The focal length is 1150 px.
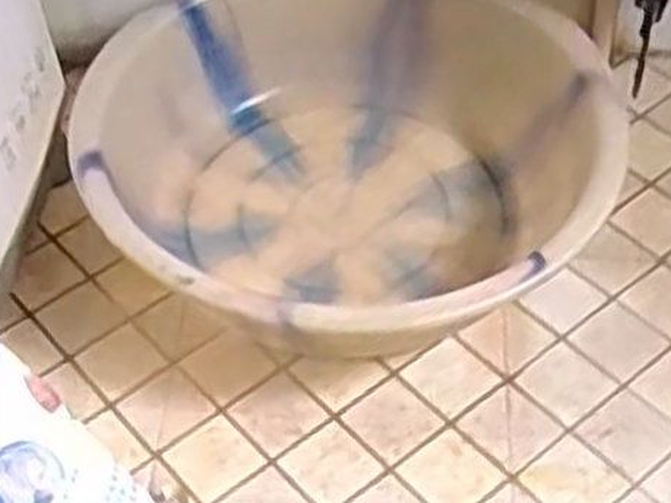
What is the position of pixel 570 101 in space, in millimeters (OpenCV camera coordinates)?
(231, -148, 1155)

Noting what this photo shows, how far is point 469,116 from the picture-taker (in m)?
1.238

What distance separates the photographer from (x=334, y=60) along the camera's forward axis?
1317 mm

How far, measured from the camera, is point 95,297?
1.115 m

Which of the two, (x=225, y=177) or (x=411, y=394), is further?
(x=225, y=177)

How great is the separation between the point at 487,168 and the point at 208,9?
341 millimetres

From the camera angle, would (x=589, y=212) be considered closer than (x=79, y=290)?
Yes

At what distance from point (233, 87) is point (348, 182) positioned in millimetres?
195

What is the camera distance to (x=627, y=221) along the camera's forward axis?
116.8cm

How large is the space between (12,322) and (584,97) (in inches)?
23.28

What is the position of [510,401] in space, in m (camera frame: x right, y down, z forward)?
(0.154, 0.132, 1.027)

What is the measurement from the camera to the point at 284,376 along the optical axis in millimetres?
1038

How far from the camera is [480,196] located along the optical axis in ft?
3.942

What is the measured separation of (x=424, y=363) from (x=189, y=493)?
0.807 feet

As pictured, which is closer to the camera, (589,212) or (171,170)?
(589,212)

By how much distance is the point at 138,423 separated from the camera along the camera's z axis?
1.015 meters

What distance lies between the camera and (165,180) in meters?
1.222

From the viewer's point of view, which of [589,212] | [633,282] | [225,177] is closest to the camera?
[589,212]

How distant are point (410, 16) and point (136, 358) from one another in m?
0.500

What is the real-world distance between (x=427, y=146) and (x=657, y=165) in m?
0.238

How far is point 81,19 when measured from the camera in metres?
1.398

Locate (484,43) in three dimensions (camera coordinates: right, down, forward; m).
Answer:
(0.162, -0.228, 1.274)

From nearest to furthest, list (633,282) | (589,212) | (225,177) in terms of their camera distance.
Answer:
(589,212)
(633,282)
(225,177)
